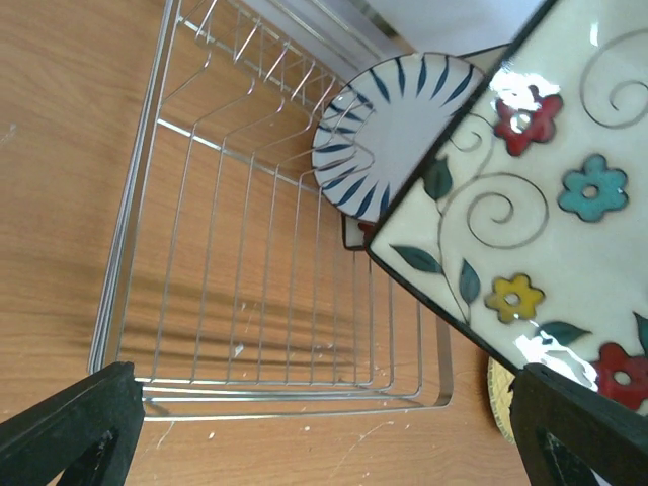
Please identify which of point (449, 379) and point (42, 279) is nearest the camera. -> point (42, 279)
Is point (327, 91) in excess of 100 centimeters from the lens? Answer yes or no. -> no
Estimate the distance between the camera and point (580, 116). -> 22.0 centimeters
What is the depth value of point (361, 198)? -> 41.0 centimeters
distance from point (580, 116) to point (315, 175)? -> 26.6 centimeters
